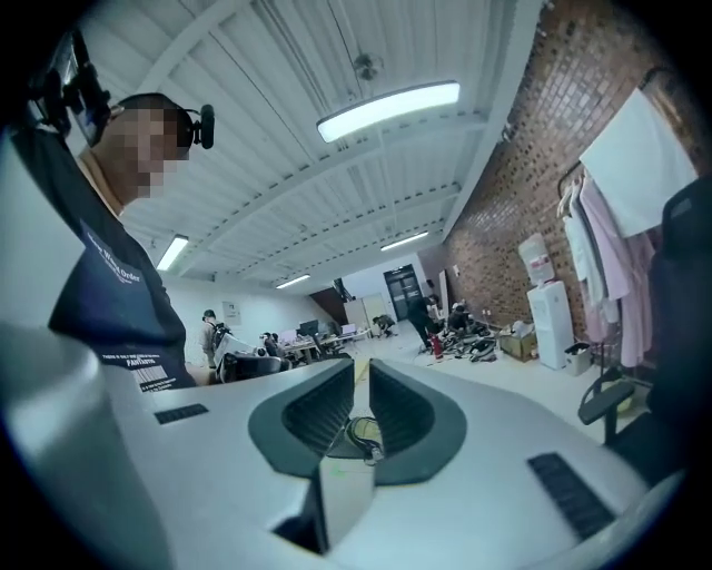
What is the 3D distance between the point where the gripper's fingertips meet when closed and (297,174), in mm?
2236

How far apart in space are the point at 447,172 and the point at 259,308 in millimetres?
5448

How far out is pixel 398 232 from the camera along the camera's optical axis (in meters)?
4.245

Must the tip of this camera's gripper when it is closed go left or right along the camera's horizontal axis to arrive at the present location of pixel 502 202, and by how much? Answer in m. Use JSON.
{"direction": "right", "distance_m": 1.866}

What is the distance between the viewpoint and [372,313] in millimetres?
5871

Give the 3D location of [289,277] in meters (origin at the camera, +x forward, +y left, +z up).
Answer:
(4.803, 2.040, -0.051)

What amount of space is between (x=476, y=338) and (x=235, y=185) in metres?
4.356

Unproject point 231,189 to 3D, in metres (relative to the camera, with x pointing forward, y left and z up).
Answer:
(1.652, 1.559, 1.066)

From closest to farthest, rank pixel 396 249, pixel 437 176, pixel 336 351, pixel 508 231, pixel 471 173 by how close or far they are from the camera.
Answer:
pixel 508 231 → pixel 471 173 → pixel 437 176 → pixel 336 351 → pixel 396 249

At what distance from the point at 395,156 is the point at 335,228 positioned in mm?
1768

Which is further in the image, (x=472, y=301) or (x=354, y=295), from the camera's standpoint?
(x=354, y=295)

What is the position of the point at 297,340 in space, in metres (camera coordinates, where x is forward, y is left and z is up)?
(4.206, 1.627, -1.724)

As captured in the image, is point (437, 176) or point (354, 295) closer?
point (437, 176)

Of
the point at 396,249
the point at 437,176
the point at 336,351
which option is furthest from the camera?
the point at 396,249

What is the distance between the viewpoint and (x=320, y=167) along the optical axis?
1699 mm

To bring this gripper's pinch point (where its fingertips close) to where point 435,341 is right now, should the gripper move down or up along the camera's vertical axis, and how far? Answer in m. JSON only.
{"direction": "down", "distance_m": 1.052}

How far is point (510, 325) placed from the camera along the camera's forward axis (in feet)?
6.236

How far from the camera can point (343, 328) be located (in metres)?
3.803

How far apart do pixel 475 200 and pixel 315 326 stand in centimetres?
434.5

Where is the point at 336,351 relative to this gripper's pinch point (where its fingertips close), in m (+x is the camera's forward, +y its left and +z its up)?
(3.040, 0.421, -1.439)

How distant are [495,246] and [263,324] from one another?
5.518 meters

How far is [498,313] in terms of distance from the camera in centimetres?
248.9

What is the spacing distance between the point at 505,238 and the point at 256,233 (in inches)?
155.19

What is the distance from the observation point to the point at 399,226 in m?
3.940

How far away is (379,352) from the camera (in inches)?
160.10

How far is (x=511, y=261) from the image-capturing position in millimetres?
1864

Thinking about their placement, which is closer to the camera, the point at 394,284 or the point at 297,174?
the point at 297,174
